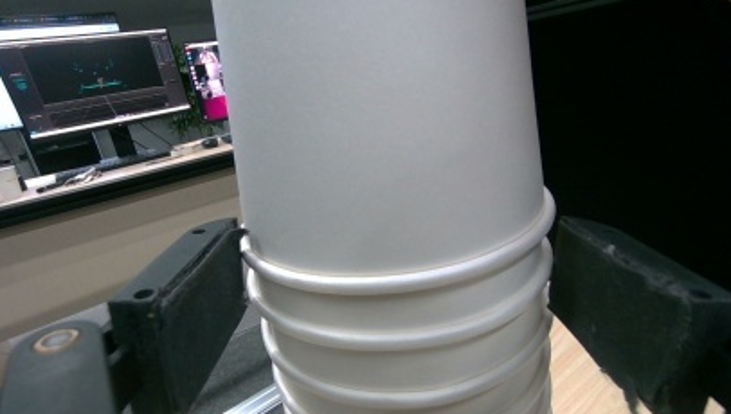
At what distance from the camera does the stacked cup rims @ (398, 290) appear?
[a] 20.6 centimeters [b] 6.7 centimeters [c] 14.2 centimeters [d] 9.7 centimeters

[b] 6.7 centimeters

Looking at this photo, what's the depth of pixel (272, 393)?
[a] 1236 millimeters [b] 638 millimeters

[a] 1236 millimeters

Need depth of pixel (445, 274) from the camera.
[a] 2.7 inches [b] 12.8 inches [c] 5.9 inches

[a] 2.7 inches

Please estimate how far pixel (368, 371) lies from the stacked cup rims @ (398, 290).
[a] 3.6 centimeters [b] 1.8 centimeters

[b] 1.8 centimeters

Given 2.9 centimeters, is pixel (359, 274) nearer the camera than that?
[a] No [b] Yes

[a] No

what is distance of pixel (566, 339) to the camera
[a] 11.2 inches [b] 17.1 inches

[b] 17.1 inches

